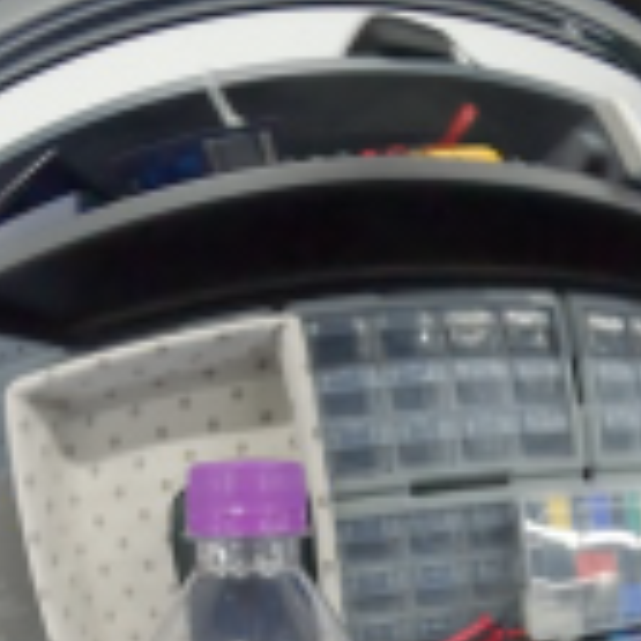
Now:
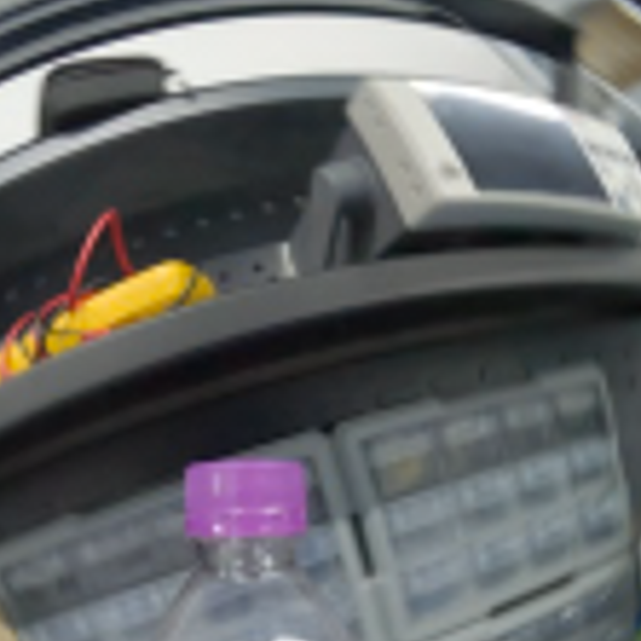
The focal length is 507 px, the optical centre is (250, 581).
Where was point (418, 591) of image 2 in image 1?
[610, 429]
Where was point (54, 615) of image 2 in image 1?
[342, 366]
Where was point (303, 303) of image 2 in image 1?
[583, 188]
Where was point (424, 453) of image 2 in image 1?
[619, 331]
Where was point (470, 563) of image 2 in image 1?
out of view
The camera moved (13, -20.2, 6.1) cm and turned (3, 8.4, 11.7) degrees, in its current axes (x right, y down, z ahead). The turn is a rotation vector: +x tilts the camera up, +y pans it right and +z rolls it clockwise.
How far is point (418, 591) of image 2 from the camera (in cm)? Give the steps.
Same point in image 1: (610, 429)
Lens distortion: too large to triangulate
Estimated depth ≈ 38.6 cm
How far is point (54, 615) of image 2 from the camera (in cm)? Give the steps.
Same point in image 1: (342, 366)
Lens distortion: too large to triangulate
Estimated depth ≈ 37.0 cm
